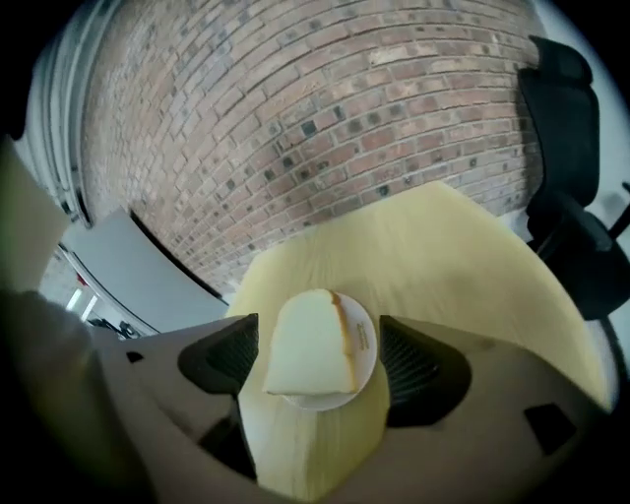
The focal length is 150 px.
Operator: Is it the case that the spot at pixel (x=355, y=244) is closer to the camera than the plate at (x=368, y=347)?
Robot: no
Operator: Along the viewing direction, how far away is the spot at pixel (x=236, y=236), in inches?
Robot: 30.0 inches
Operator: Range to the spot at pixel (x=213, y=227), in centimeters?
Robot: 73.9 centimeters
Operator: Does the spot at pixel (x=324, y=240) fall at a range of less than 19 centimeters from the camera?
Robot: no
